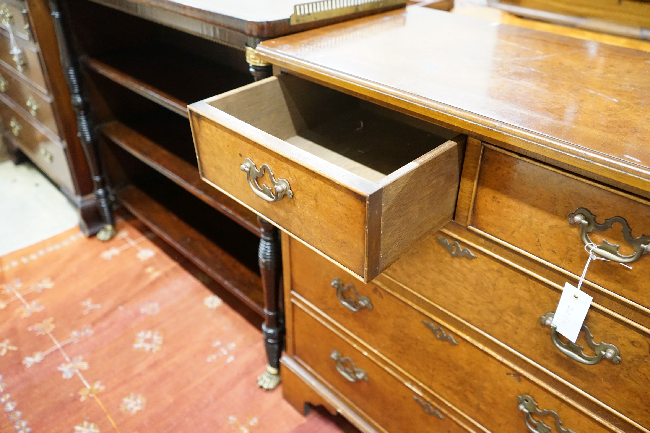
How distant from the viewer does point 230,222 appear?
149 centimetres

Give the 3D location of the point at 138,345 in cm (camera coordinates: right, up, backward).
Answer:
(-51, -35, -129)

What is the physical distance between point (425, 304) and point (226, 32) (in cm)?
57

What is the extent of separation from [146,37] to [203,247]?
73cm

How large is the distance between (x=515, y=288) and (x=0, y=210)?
1.92m

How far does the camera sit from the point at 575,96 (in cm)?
58

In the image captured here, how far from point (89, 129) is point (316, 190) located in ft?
3.90

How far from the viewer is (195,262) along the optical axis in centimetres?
132

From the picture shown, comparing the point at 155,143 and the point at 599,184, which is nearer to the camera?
the point at 599,184

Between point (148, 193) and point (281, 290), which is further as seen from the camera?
point (148, 193)

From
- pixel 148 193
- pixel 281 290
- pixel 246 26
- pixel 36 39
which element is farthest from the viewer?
pixel 148 193

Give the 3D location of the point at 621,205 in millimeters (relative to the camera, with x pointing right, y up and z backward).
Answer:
(304, 11, -482)

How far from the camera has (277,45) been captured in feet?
2.49

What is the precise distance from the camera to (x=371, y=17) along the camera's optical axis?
0.93 m

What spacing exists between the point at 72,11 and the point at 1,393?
41.0 inches

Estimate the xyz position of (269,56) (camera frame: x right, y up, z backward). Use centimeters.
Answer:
(-9, 25, -74)

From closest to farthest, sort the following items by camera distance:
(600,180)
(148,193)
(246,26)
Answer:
(600,180) < (246,26) < (148,193)

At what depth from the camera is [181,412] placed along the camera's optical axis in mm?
1129

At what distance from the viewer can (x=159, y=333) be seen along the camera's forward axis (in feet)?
4.37

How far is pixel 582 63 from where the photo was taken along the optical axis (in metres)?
0.69

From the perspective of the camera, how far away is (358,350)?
2.95ft

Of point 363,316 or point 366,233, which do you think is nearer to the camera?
point 366,233

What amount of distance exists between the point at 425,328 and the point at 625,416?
0.28 m
